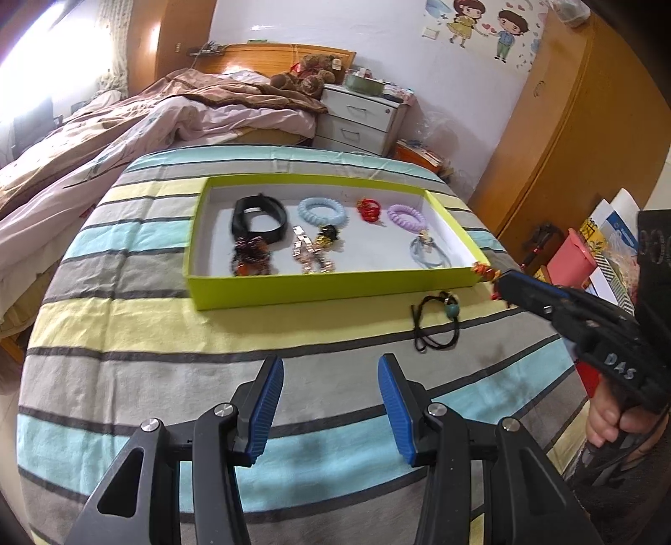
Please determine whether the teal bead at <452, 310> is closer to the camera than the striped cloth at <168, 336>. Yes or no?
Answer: no
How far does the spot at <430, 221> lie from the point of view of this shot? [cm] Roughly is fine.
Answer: I'd estimate 32 cm.
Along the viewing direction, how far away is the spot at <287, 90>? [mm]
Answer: Close to 1038 mm.
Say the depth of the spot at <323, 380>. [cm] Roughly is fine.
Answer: Roughly 16 cm from the viewpoint.
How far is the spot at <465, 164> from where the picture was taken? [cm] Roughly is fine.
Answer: The spot at <465, 164> sits about 137 cm away.
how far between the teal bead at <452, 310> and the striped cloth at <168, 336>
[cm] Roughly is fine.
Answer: My estimate is 23 cm.
